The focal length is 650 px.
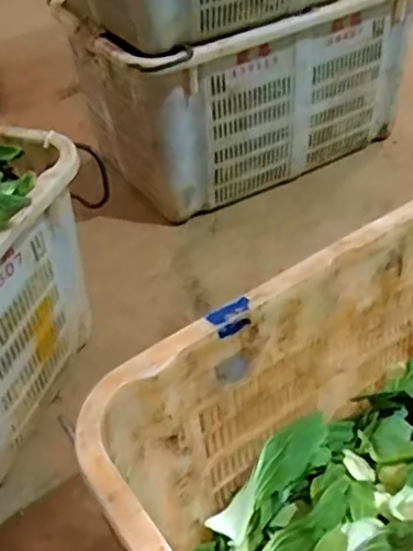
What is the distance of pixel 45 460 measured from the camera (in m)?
0.95

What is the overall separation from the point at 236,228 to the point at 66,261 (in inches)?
17.95

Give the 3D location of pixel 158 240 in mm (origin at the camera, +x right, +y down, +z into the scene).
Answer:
(-94, -68, 1268)

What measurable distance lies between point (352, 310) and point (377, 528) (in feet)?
0.76

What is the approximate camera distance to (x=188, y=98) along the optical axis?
1.14 meters

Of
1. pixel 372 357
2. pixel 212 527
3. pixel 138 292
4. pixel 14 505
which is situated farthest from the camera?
pixel 138 292

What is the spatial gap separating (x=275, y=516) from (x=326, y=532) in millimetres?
75

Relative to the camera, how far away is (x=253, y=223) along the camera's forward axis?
1.30m

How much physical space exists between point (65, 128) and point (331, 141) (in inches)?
31.92

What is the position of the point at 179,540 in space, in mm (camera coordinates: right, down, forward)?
(-31, 302, 733)

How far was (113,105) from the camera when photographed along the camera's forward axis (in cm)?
125.6

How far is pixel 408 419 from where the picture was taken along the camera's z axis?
801 millimetres

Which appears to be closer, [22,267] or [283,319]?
[283,319]

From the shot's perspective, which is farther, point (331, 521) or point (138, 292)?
point (138, 292)

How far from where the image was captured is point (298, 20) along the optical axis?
3.839ft

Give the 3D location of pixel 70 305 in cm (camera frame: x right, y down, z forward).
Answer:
(-20.5, 4.6, 97.2)

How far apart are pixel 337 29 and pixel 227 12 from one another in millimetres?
233

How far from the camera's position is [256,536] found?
726mm

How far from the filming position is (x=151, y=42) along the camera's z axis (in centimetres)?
109.8

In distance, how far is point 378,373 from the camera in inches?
33.24

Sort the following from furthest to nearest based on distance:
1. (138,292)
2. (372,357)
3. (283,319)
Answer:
(138,292)
(372,357)
(283,319)

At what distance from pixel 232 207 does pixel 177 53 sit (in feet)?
1.18

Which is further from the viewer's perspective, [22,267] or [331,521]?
[22,267]
